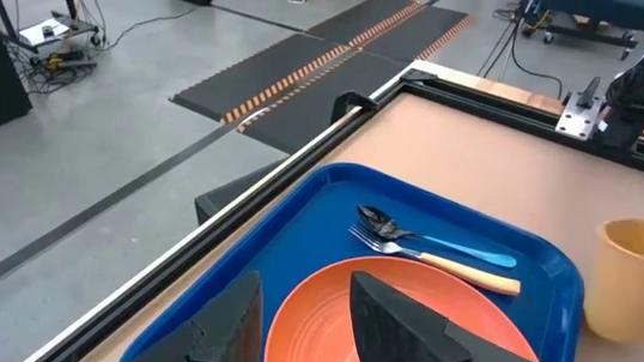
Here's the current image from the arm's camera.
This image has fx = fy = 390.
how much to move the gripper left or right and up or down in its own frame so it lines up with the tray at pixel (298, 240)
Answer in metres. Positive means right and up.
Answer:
[0.025, -0.151]
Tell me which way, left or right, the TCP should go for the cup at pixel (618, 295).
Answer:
right
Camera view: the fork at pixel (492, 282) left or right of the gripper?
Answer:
right
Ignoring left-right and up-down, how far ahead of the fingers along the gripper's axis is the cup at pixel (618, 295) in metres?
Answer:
0.247
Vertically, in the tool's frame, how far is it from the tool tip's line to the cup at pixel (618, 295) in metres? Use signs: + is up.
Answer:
-0.152
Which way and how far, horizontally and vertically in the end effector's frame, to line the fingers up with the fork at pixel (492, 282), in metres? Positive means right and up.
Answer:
[0.251, -0.171]
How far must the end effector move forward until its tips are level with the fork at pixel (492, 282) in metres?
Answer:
0.309
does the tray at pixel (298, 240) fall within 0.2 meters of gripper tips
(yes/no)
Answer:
no
